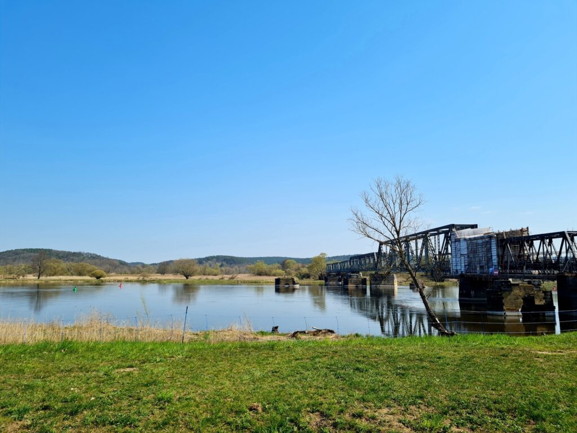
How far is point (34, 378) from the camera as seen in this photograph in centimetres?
1138

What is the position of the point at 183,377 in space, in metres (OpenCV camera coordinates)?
(-3.44, 5.27, 11.76)

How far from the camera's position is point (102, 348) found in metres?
16.3

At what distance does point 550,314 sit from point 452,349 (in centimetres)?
4760

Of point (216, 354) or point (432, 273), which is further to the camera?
point (432, 273)

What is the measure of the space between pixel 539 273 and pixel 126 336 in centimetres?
5899

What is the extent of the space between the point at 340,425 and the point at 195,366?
7.01 metres

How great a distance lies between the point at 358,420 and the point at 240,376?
15.7 ft

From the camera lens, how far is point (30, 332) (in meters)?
20.1

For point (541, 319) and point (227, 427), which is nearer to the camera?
point (227, 427)

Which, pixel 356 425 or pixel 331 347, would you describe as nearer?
pixel 356 425

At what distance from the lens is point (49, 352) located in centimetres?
1551

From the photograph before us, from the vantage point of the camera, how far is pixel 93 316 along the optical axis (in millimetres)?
26797

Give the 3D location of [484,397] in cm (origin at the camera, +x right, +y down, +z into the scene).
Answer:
(520, 480, 954)

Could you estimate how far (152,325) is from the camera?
30609 millimetres

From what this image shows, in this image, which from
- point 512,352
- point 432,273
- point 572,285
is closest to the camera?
point 512,352

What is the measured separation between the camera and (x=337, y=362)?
538 inches

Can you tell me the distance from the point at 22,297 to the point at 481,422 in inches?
3267

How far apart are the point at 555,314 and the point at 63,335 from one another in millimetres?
60272

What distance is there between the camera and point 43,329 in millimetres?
20891

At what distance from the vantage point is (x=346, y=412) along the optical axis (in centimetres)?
873

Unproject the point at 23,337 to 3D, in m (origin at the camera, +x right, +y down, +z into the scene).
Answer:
(-14.00, 6.43, 19.00)

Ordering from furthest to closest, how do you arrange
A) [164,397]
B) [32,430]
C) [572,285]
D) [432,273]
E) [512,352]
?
[432,273]
[572,285]
[512,352]
[164,397]
[32,430]
